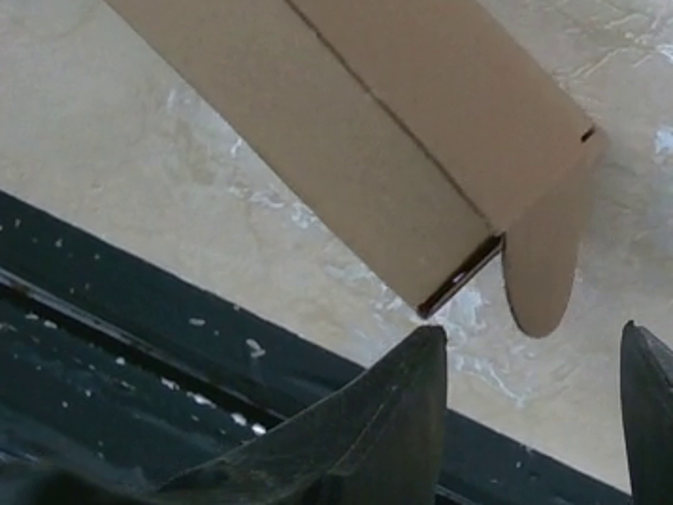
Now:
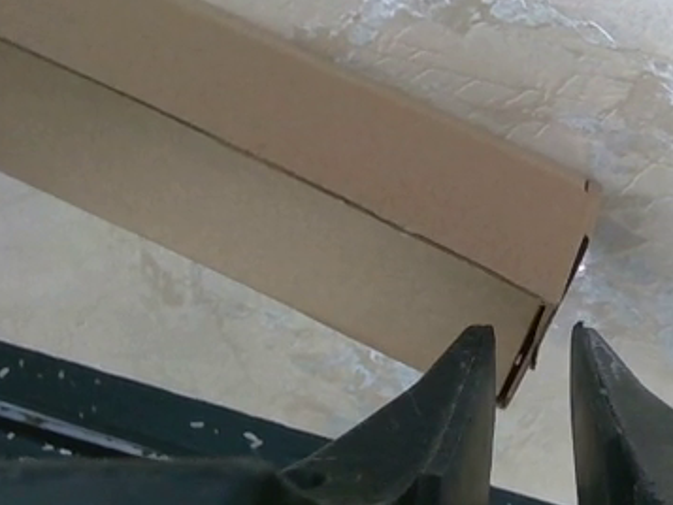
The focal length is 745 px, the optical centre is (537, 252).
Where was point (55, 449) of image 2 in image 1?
[39, 319]
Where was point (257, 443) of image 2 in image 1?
[259, 353]
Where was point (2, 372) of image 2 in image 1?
out of view
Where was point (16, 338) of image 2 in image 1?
[19, 191]
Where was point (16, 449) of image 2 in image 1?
out of view
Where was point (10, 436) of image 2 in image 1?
out of view
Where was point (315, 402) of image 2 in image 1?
[336, 315]
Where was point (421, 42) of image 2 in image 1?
out of view
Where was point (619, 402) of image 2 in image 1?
on the gripper
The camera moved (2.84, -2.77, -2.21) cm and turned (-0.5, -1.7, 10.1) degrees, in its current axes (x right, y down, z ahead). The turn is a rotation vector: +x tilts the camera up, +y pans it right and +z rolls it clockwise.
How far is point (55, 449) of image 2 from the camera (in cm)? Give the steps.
Same point in image 1: (39, 319)
Lens distortion: too large to triangulate
Estimated depth ~ 31.8 cm
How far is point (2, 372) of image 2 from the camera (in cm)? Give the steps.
Same point in image 1: out of view, so can't triangulate
Estimated depth ~ 31.5 cm
